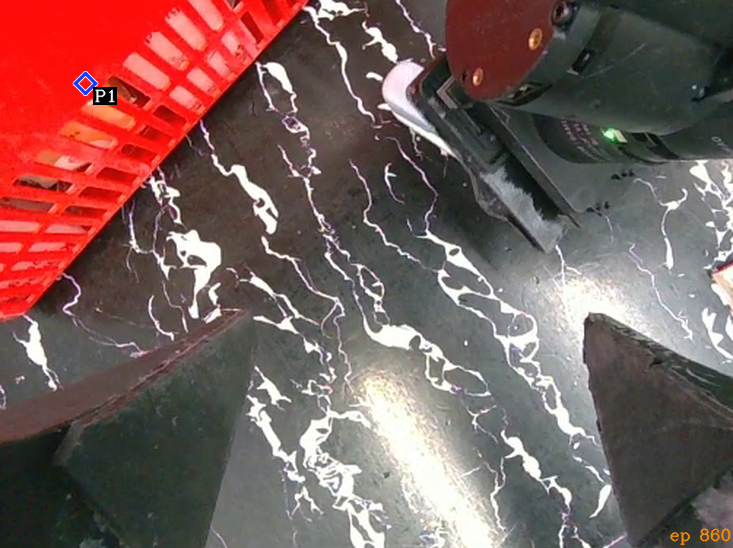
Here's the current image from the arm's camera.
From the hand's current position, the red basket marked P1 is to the left.
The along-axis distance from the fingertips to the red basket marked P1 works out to 0.142 m.
